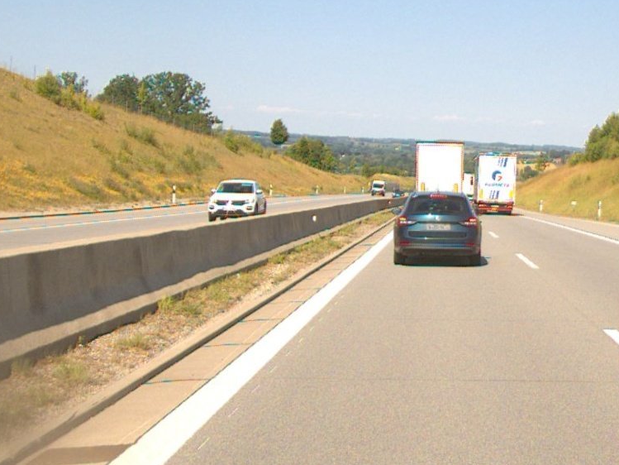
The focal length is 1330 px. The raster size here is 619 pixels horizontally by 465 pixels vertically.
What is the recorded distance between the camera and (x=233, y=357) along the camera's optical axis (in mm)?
12458

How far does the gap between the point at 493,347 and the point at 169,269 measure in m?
5.50

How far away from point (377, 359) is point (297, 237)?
19.5 metres

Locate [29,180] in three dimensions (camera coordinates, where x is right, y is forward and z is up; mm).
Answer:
(-13415, 66749, 2400)

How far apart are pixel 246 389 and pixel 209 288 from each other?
8758mm

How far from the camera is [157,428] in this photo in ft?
28.4

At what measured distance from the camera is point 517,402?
9.62 meters

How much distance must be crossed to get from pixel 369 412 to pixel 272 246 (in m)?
17.5

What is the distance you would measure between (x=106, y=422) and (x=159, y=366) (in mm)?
2447

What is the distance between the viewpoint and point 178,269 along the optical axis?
17685mm

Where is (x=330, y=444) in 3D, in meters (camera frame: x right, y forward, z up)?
(0.13, 8.13, -1.22)

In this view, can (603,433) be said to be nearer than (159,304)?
Yes

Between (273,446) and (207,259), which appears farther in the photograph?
(207,259)

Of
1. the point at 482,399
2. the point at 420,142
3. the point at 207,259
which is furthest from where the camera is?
the point at 420,142

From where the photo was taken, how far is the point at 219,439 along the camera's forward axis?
27.1 ft

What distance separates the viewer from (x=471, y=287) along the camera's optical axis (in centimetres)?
2086

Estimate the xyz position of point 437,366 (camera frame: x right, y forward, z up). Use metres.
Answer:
(1.12, 11.68, -1.12)

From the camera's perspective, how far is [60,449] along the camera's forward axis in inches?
330

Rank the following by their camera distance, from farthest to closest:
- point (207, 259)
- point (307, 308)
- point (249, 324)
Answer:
point (207, 259)
point (307, 308)
point (249, 324)

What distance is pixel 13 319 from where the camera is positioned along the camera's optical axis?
1103cm

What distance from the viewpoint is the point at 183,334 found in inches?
550

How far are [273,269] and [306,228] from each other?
32.4ft

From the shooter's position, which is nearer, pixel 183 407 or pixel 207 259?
pixel 183 407
